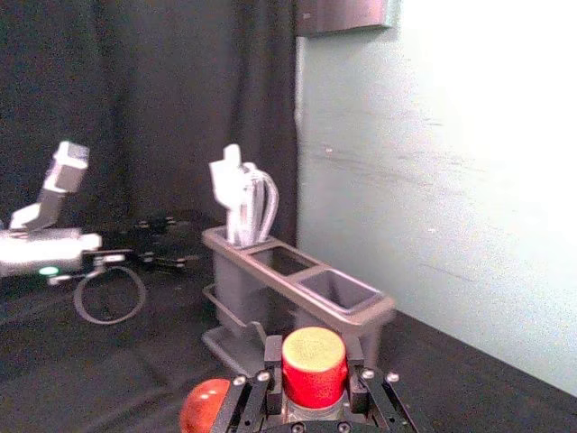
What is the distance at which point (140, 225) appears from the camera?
52.2 cm

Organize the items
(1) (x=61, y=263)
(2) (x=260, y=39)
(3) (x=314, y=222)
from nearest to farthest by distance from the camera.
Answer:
(1) (x=61, y=263), (2) (x=260, y=39), (3) (x=314, y=222)

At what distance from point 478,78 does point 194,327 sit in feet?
2.247

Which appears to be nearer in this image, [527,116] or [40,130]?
[527,116]

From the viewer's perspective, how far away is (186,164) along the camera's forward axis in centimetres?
96.4

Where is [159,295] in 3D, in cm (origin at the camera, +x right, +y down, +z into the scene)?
(-21.1, 12.8, 58.0)

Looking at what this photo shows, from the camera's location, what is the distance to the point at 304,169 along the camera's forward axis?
107.0cm

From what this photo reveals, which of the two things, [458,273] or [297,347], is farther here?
[458,273]

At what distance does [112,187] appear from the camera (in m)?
0.868

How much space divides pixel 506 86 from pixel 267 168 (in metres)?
0.626

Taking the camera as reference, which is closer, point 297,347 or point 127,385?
point 297,347

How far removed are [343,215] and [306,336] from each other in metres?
0.867

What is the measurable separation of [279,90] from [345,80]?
0.193m

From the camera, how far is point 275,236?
3.695ft

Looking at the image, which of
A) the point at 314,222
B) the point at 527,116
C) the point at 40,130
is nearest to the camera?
the point at 527,116

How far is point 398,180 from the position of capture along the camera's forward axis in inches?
33.55

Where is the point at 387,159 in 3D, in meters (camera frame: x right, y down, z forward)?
(0.242, -0.142, 0.865)

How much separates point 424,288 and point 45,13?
1.010 metres

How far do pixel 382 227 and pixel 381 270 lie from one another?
118 millimetres

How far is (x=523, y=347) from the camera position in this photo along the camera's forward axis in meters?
0.728

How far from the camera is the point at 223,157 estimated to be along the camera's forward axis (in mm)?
1009

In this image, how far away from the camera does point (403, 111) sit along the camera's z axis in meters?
0.809

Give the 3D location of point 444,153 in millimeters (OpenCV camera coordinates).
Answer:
(337, -137, 763)
